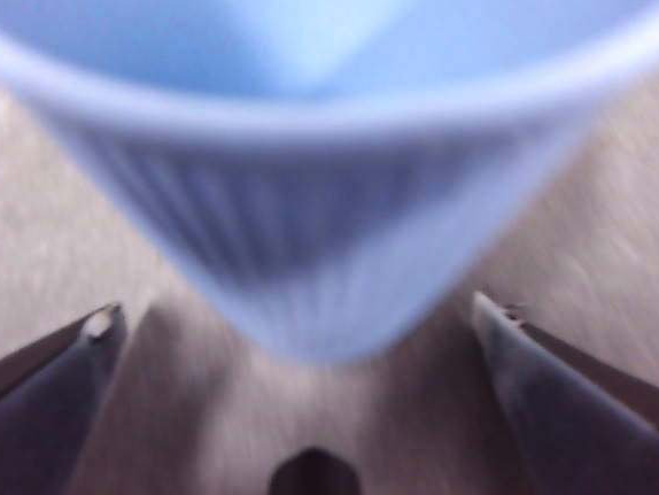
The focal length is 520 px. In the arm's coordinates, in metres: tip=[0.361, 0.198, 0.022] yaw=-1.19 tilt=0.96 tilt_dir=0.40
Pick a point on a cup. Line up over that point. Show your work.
Cup: at (297, 198)
Spot straight below the gripper: (310, 342)
Error right in the picture ≈ -0.001 m
Error up in the picture ≈ -0.007 m, after correcting for the viewing angle (in raw pixels, the point is above the landing spot)
Picture right, in the arm's axes = (cos(yaw), sin(yaw)) = (cos(-1.19), sin(-1.19)) = (0.372, -0.928)
Picture up, in the arm's axes = (-sin(yaw), cos(yaw)) = (0.928, 0.372)
Move = error right * picture right + error up * picture up = -0.001 * (0.372, -0.928) + (-0.007) * (0.928, 0.372) = (-0.007, -0.002) m
Goal = tip + move = (0.361, 0.198) + (-0.007, -0.002) = (0.354, 0.196) m
Distance to move = sqrt((-0.007)^2 + (-0.002)^2) = 0.007 m
Lined up to begin with (within 0.02 m)? 0.007 < 0.02, so yes
